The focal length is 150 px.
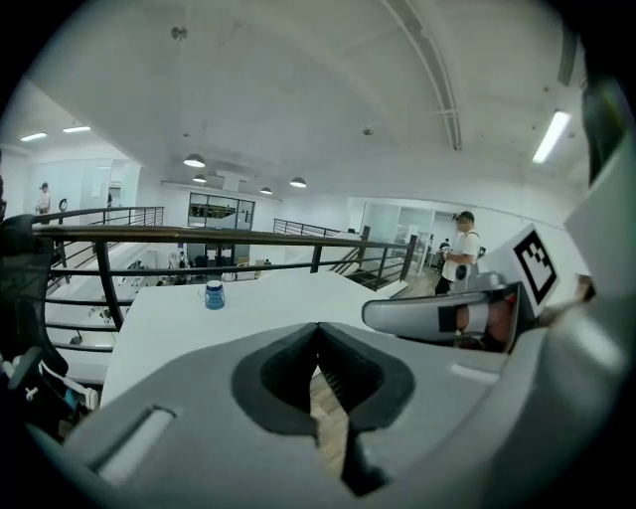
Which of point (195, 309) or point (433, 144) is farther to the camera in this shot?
point (433, 144)

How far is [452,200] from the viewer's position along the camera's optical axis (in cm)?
358.8

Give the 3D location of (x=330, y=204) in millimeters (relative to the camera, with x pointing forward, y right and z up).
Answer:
(5945, 514, 1973)

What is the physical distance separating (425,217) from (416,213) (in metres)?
0.370

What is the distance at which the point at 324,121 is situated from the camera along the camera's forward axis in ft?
9.430

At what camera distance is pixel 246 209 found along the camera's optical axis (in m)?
6.398

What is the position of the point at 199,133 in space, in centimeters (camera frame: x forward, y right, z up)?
(276.0, -319.0, 320.8)

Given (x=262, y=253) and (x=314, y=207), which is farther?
(x=262, y=253)

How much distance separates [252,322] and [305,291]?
1.244 feet

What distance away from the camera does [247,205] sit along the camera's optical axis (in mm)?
6380

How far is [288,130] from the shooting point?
10.746 feet

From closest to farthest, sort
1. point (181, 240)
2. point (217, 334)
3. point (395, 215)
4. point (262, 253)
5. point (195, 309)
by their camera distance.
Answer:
point (217, 334)
point (195, 309)
point (181, 240)
point (395, 215)
point (262, 253)

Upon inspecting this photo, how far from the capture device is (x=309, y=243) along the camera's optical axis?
1.181 metres

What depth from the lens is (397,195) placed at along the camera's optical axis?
177.21 inches

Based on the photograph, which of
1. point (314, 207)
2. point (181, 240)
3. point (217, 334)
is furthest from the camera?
point (314, 207)

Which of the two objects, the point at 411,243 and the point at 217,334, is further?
the point at 411,243

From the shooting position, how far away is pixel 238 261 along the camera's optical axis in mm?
7277

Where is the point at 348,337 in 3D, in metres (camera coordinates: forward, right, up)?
(0.078, 0.017, -0.049)

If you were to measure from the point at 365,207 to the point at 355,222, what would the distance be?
28.57 inches

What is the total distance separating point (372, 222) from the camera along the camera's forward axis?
577.3 cm

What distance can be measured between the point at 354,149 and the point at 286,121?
195.4 centimetres

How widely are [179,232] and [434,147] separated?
190.08 inches

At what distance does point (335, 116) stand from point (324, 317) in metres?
3.941
